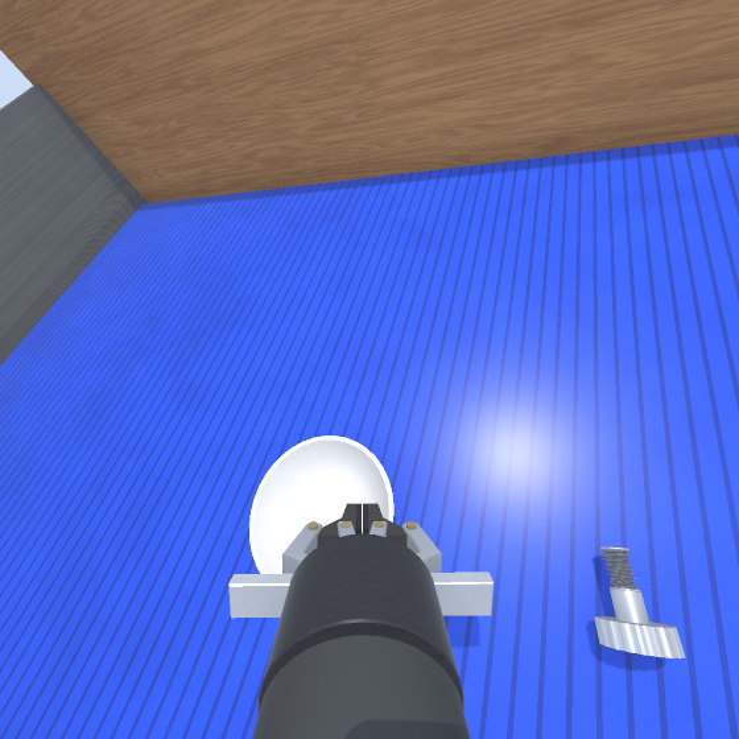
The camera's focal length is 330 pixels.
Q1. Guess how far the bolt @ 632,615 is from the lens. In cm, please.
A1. 14.1 centimetres

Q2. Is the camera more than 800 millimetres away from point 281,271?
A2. no

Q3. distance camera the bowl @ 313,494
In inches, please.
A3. 8.8 inches

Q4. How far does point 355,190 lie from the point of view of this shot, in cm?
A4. 40.3 centimetres

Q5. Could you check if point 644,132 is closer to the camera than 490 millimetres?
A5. yes

